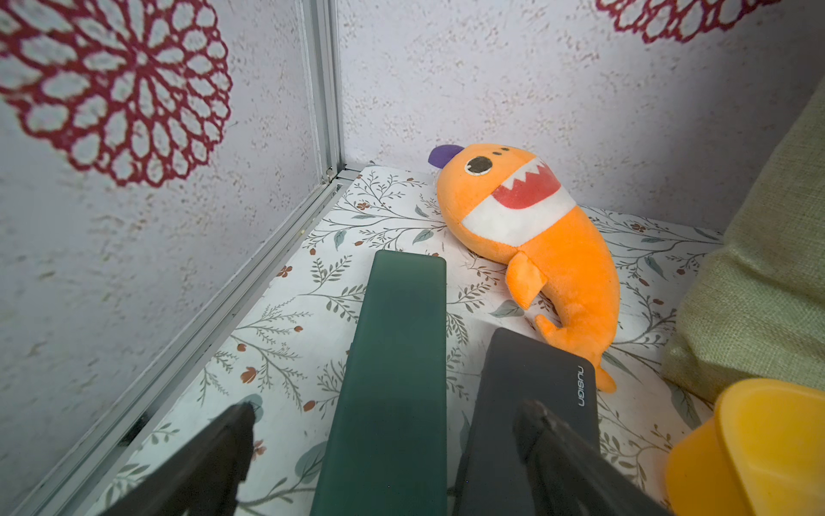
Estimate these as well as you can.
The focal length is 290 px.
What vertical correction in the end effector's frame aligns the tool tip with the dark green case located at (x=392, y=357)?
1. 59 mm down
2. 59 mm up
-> 1
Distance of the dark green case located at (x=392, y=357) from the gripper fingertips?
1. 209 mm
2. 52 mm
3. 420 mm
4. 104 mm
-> 4
